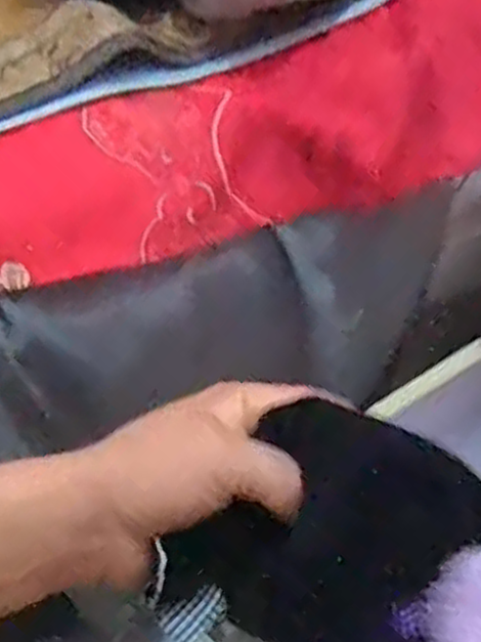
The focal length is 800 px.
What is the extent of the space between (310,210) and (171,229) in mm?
75

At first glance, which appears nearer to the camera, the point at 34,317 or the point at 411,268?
the point at 34,317

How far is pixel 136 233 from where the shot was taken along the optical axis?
0.407 metres

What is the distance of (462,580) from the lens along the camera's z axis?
230 millimetres

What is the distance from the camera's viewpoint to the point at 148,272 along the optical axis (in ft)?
1.354

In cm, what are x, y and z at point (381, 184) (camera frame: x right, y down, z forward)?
(7.5, -6.9, 43.9)

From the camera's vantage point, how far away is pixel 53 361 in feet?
1.340

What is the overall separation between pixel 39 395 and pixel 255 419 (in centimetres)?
15.3

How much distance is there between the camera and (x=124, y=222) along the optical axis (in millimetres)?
407

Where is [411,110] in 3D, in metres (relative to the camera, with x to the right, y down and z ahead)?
(0.088, -0.104, 0.432)

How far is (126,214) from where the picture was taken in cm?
40.7

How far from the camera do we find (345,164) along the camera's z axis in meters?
0.427

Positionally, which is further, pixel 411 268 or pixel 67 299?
pixel 411 268

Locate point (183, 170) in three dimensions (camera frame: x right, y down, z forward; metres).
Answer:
(-0.027, -0.071, 0.414)

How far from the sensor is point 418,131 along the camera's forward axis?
0.434 m

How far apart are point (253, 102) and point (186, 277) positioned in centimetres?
9.1

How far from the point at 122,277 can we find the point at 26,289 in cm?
4.7

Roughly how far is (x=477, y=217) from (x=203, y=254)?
176 millimetres

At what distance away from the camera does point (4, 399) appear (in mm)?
401
